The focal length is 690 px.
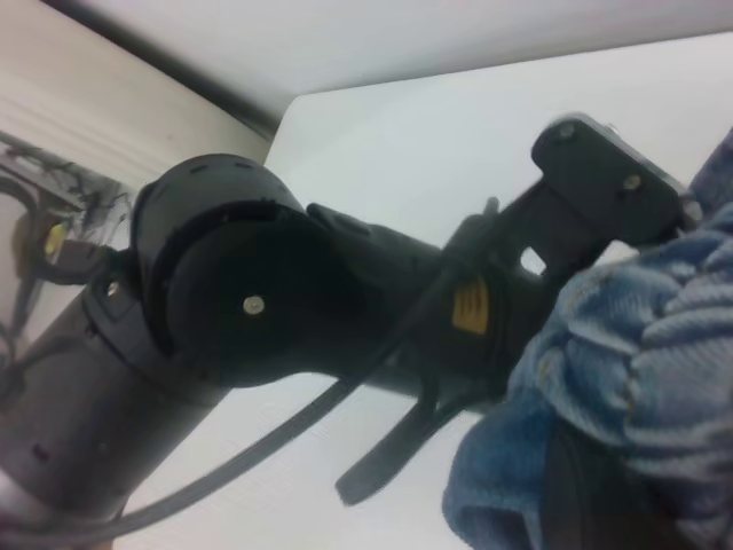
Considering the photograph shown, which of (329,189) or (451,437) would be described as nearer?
(451,437)

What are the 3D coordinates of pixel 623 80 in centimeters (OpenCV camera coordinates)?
(17.9, -13.7, 47.9)

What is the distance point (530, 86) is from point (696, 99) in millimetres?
154

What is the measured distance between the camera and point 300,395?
2.203ft

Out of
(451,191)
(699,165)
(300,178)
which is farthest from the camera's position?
(300,178)

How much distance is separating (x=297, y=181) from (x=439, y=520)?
492 millimetres

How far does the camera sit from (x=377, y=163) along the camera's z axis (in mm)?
713

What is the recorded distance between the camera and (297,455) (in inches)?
25.11

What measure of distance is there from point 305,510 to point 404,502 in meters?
0.13

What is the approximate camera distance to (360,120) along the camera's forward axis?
2.544 ft

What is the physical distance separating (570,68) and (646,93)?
0.272ft

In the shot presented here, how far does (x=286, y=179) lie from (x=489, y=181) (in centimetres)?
38.4

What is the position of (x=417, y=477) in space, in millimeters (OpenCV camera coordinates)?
(41, 142, 504)

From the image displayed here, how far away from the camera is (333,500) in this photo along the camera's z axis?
22.56 inches

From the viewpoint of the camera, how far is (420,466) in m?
0.51

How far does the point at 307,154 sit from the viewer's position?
2.823ft

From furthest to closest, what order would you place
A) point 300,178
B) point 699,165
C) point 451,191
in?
point 300,178 > point 451,191 > point 699,165

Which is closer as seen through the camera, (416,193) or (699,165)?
(699,165)

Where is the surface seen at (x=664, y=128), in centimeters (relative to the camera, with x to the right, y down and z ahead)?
(18.9, -9.4, 43.6)

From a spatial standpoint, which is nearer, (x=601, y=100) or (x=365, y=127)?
(x=601, y=100)

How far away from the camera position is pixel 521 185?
52.4 cm

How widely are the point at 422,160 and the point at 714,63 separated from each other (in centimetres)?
27.3

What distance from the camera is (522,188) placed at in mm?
522
